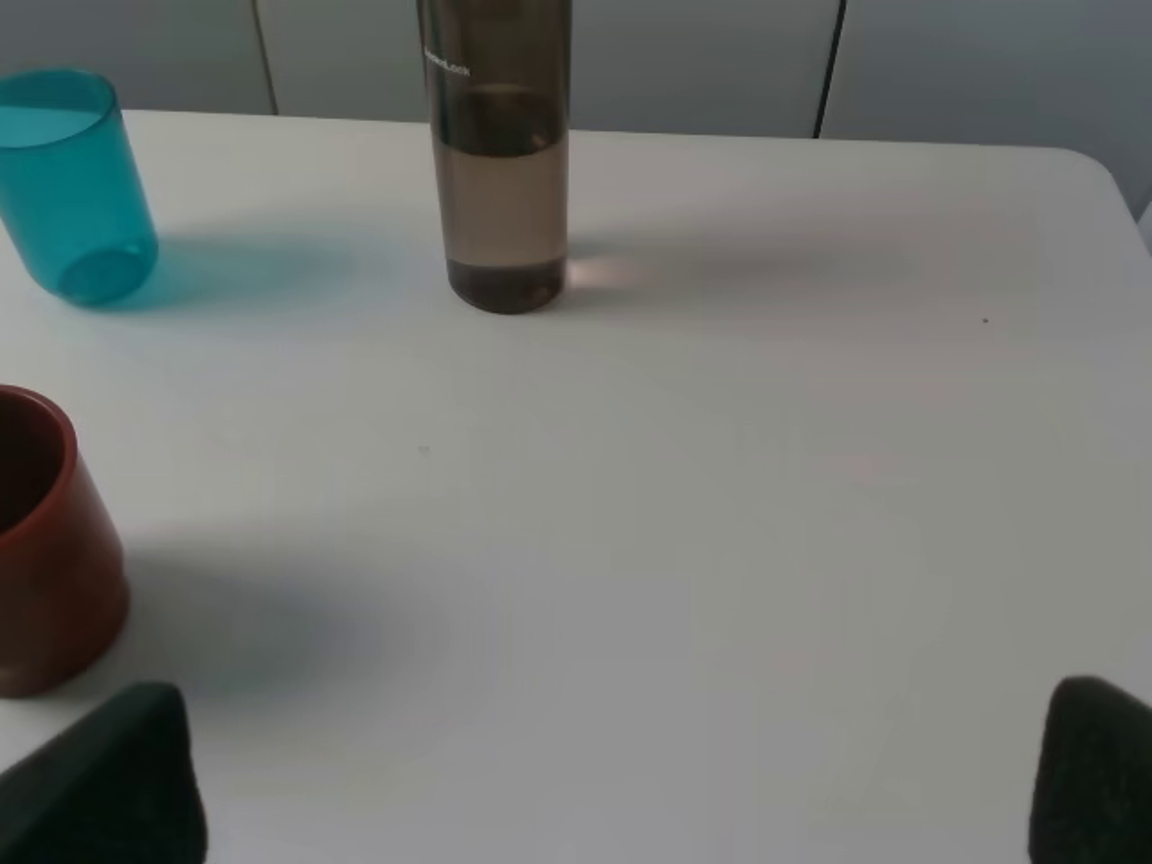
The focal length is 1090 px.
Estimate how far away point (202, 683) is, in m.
0.399
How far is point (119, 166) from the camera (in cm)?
50.7
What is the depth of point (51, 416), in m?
0.361
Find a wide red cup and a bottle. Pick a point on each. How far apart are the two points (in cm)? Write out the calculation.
Wide red cup: pixel (62, 557), depth ≈ 36.1 cm
Bottle: pixel (497, 63), depth ≈ 44.6 cm
Gap in the image plane ≈ 23.3 cm
Depth gap = 44.6 - 36.1 = 8.5 cm
Distance = sqrt(gap in the image plane^2 + depth gap^2) = sqrt(23.3^2 + 8.5^2) = 24.8 cm
